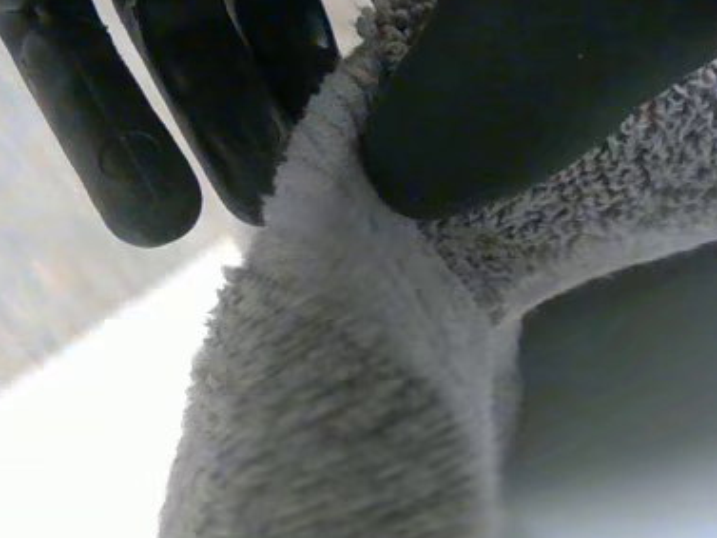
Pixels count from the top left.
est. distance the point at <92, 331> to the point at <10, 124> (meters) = 0.170
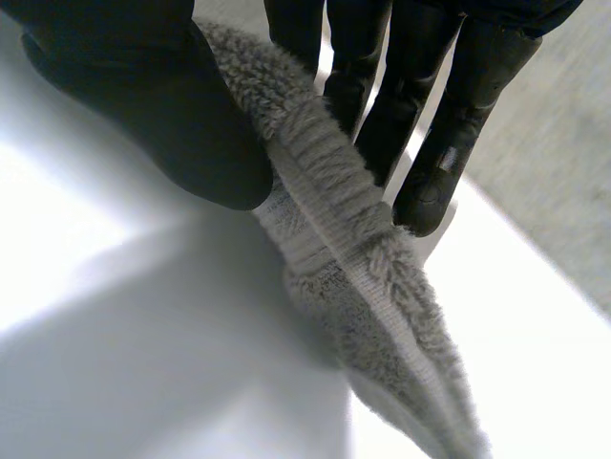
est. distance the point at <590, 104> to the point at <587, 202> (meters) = 0.129
